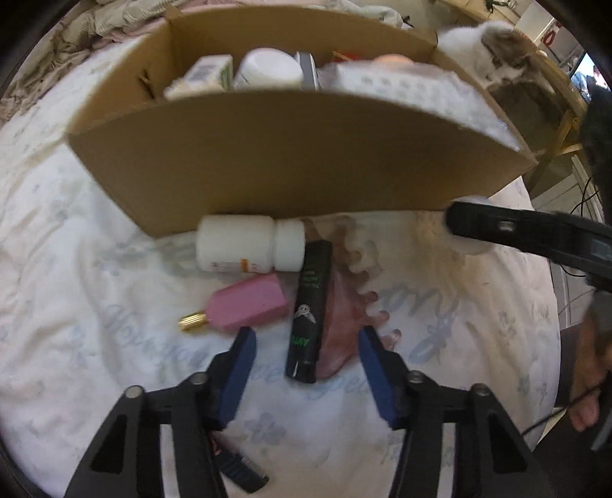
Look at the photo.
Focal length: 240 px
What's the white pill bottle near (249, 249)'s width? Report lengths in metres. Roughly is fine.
0.03 m.
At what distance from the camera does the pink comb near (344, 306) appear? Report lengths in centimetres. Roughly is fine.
14 cm.
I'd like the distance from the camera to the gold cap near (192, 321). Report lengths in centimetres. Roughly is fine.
12 cm.
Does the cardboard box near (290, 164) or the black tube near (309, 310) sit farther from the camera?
The black tube.
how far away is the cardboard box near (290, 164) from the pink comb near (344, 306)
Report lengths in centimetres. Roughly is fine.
8 cm.
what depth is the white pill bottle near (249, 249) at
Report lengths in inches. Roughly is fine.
5 in.
